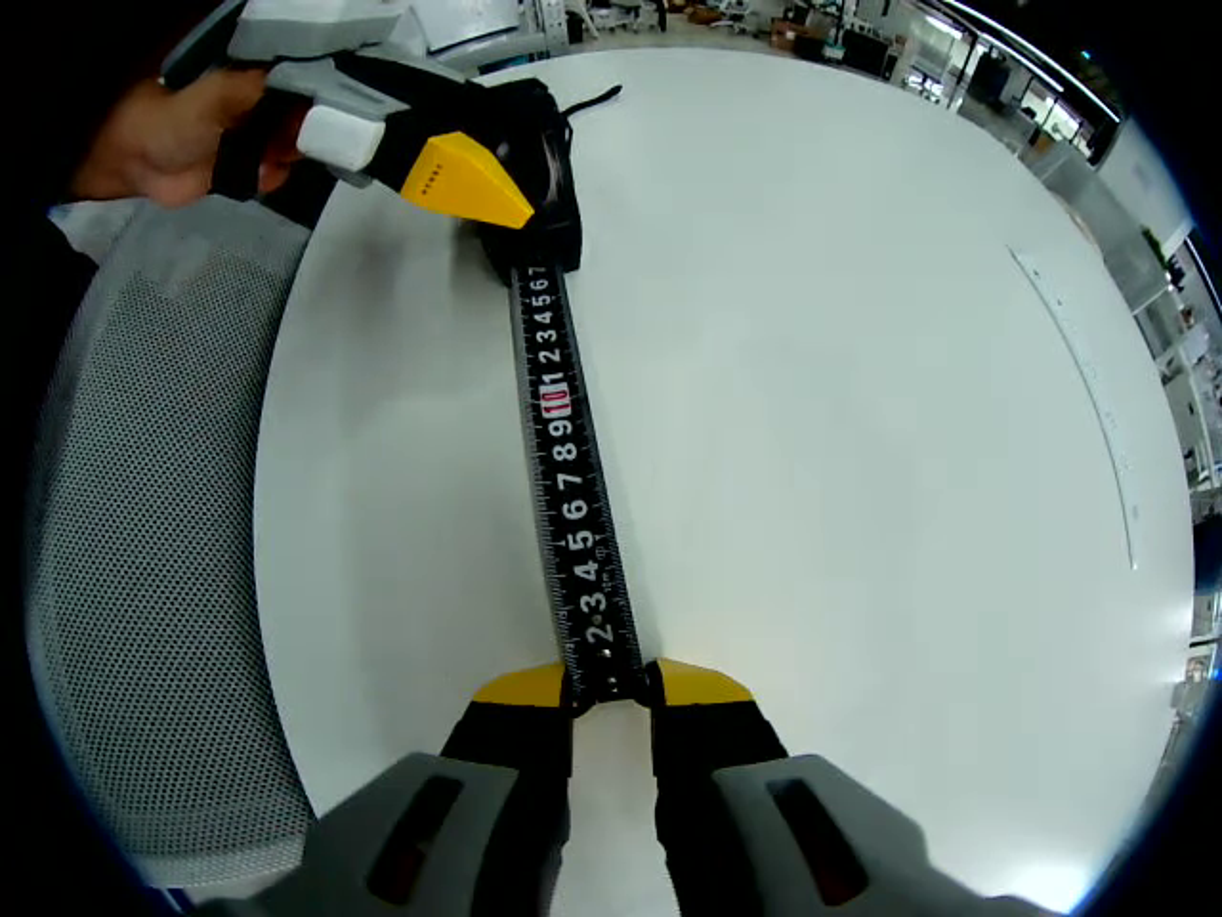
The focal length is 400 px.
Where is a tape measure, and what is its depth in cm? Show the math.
Position in the image: (583, 568)
Edge pixels: (533, 494), (604, 479)
Apparent size = √((604 − 533)² + (494 − 479)²) = 73 px
True size ≈ 2.3 cm
Distance = focal length × true size / apparent size = 400 × 2.3 / 73 = 12.6 cm
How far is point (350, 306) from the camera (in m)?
0.181
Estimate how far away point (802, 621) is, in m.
0.127
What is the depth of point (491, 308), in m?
0.170
